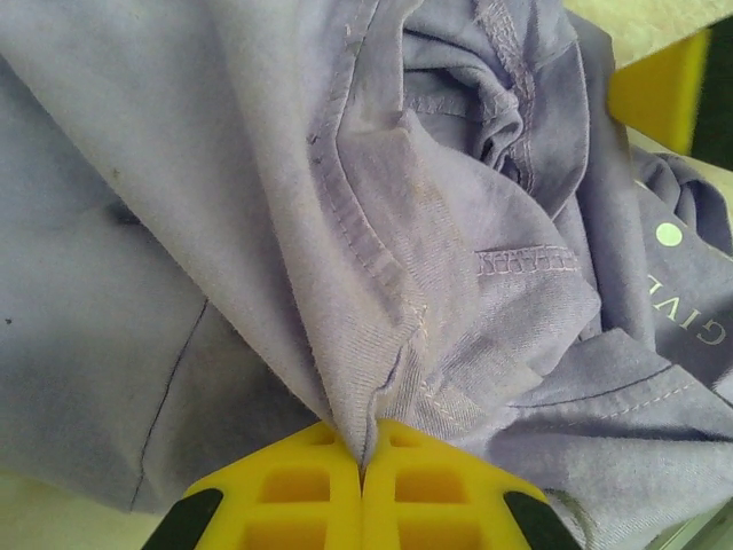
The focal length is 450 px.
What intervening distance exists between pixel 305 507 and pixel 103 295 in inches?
4.08

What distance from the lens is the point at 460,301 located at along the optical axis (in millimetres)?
105

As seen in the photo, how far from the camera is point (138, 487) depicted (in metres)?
0.131

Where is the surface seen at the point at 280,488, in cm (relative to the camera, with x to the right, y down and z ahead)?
(-1.3, 3.4, 7.3)

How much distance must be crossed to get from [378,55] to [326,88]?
0.018 meters

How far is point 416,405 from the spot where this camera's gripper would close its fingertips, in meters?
0.014

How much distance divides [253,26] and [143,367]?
0.098 m

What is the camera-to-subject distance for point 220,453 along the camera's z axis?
13.2 cm

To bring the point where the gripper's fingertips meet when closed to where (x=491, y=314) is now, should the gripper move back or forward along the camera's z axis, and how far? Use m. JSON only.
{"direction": "forward", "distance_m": 0.021}

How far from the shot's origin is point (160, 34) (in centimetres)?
10.9

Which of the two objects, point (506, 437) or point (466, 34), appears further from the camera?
point (466, 34)

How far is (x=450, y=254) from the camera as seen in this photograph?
0.101m

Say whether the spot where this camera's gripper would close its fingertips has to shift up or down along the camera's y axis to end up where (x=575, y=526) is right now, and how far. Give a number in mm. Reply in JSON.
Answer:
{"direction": "down", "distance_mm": 22}

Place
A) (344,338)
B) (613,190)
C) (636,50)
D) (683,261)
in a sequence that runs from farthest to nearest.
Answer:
(636,50) > (683,261) > (613,190) > (344,338)

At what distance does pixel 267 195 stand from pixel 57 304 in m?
0.084

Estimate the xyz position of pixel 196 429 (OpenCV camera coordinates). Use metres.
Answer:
(-0.048, 0.045, 0.133)

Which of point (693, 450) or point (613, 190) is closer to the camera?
point (693, 450)

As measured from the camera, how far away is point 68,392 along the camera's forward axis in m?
0.127

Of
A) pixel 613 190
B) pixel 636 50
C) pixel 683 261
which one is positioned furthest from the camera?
pixel 636 50

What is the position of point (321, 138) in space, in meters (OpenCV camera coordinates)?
(-0.009, -0.033, 0.107)

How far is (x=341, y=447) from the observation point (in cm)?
7.8

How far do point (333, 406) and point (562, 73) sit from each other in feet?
0.461

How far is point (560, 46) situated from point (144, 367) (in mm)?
171

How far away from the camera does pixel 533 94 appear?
0.515 feet

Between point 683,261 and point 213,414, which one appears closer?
point 213,414

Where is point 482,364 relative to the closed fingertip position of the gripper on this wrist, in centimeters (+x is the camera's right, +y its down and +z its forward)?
(2.9, -1.4, 1.4)

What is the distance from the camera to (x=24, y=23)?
0.106 metres
